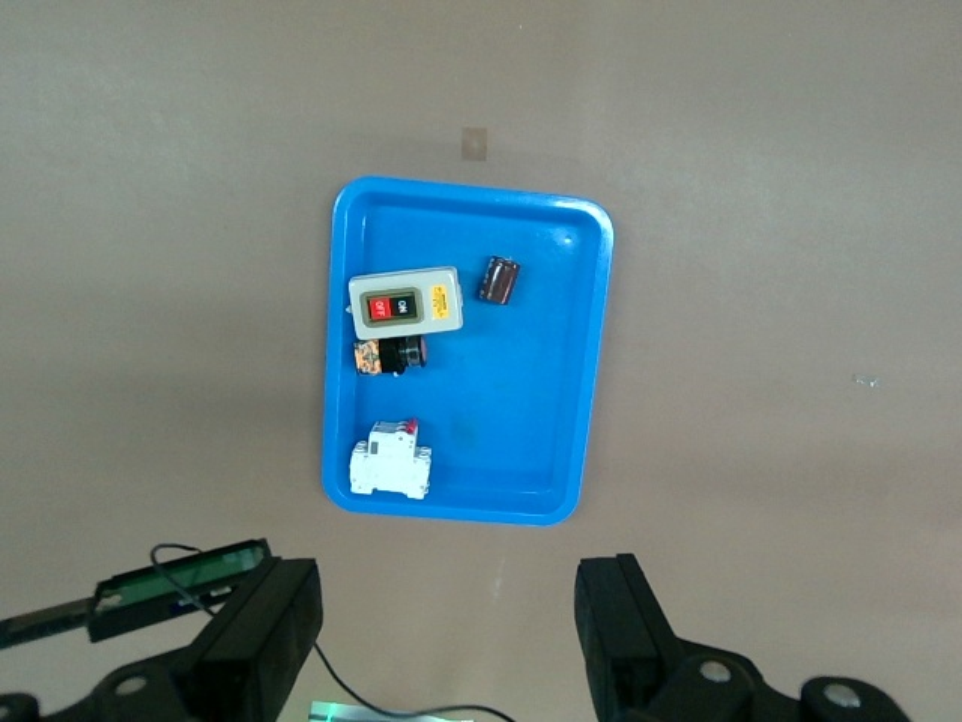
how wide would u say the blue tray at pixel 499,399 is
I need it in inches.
10.3 inches

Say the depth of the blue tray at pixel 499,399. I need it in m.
0.607 metres

